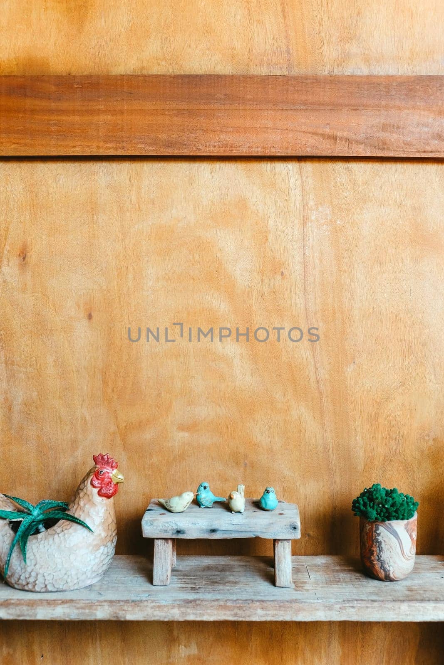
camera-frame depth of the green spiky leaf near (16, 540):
1.127 m.
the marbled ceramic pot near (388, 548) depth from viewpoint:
1.154 m.
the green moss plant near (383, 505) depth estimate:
1.163 m.
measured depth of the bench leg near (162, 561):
1.157 m.
